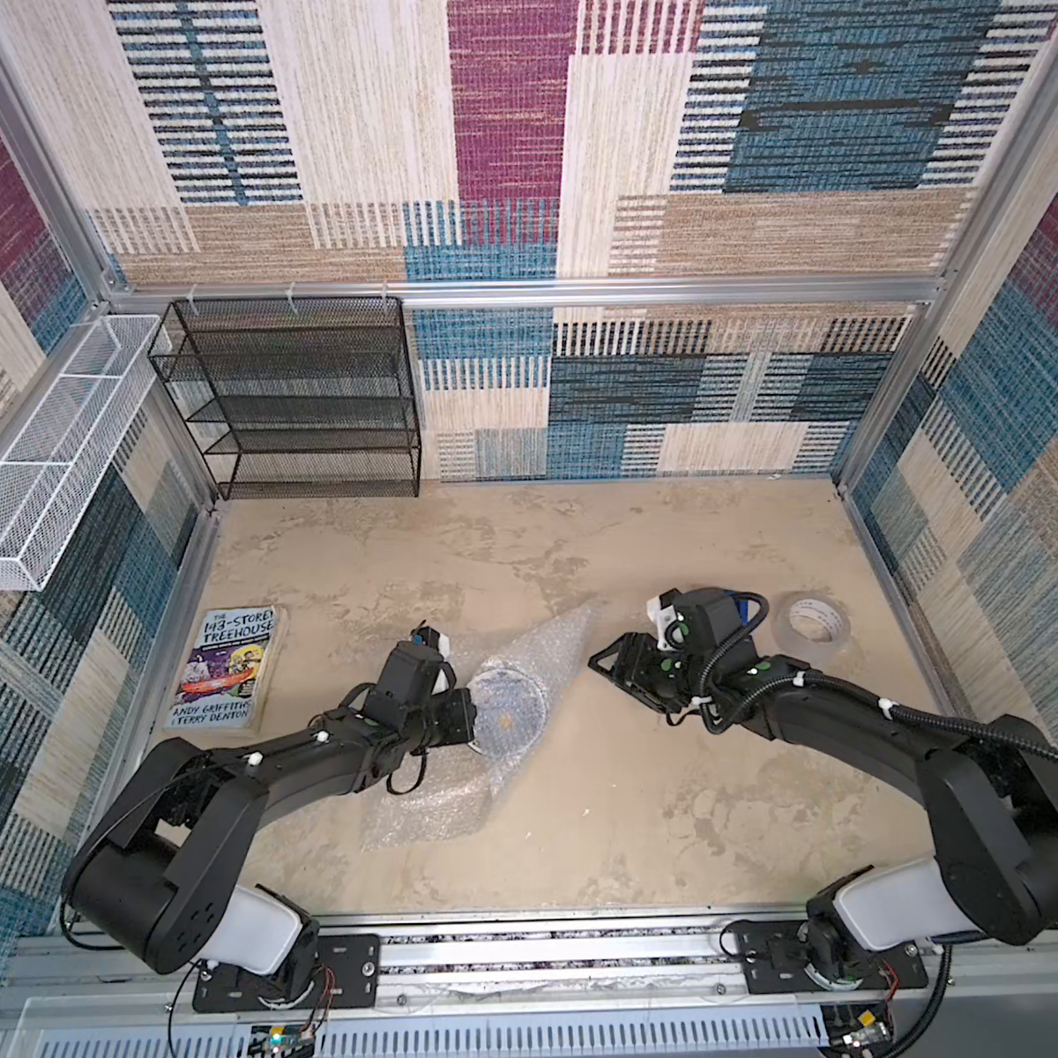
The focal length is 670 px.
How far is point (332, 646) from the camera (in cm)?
102.5
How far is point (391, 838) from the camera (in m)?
0.835
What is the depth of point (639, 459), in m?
1.244
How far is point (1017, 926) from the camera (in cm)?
43.9
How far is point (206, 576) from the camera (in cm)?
112.8
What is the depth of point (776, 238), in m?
0.921
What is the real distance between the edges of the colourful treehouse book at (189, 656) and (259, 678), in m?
0.121
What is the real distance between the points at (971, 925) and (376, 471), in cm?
104.9
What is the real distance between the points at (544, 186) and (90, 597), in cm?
82.3
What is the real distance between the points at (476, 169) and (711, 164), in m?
0.296
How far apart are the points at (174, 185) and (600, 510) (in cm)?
79.4
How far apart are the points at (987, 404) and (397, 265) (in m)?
0.832
